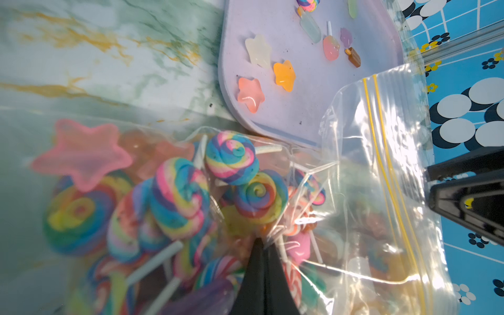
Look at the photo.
### How far apart sideways are the gripper tips and the lilac plastic tray near [287, 117], and in what direction?
right by 22mm

### Give me the depth of the lilac plastic tray near [287, 117].
140mm

### What vertical offset, in the gripper frame, lies between the lilac plastic tray near [287, 117] and the gripper's approach axis?
up by 45mm

